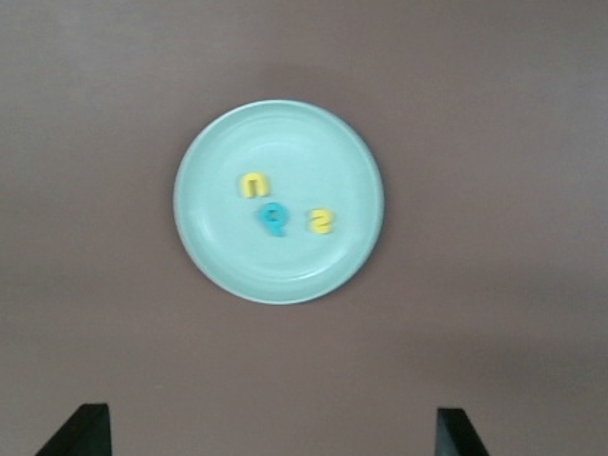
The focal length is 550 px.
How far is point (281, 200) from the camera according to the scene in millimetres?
552

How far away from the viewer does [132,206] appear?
571mm

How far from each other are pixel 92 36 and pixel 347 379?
0.43 meters

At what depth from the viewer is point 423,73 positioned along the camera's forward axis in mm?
528

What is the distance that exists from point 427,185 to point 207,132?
0.22 metres

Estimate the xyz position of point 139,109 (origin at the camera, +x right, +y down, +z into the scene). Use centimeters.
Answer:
(-16.5, -11.9, 55.3)

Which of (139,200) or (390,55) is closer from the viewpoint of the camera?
(390,55)

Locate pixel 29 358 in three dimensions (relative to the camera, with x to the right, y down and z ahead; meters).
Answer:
(-0.300, 0.142, 0.608)

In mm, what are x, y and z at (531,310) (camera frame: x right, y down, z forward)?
(233, 84, 559)

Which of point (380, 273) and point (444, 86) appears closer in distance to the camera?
point (444, 86)

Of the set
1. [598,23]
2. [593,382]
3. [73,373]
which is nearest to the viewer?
[598,23]

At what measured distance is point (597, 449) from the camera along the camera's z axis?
578 millimetres

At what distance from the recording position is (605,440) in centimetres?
57.6

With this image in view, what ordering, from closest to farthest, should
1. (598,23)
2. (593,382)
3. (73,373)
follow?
(598,23) → (593,382) → (73,373)

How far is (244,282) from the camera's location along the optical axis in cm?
56.4

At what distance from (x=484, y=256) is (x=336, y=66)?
9.45 inches

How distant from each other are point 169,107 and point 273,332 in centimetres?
25.3

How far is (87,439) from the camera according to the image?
13.5 centimetres

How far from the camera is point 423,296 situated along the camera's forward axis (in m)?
0.56

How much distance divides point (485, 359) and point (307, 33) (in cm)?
37.5

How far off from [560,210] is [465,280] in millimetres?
116

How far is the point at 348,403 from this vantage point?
0.59 m

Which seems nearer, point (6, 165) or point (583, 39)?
point (583, 39)
